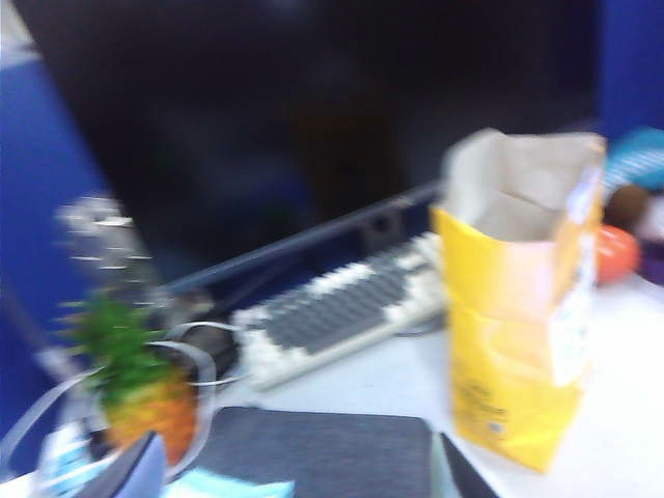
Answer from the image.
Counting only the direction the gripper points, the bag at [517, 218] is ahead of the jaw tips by 33.0 cm.
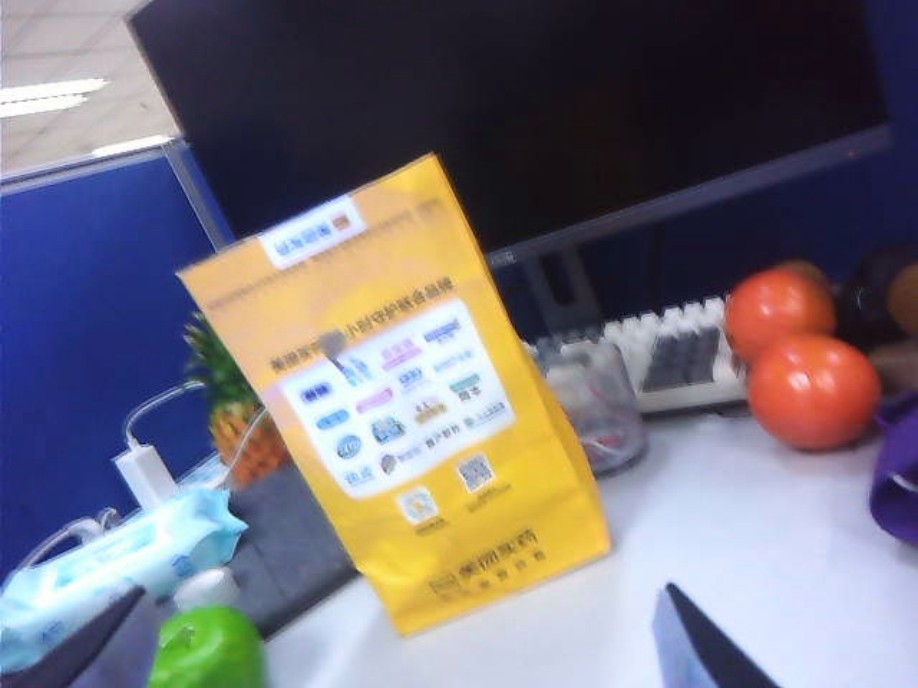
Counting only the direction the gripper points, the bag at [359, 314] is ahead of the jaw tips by 25.8 cm.
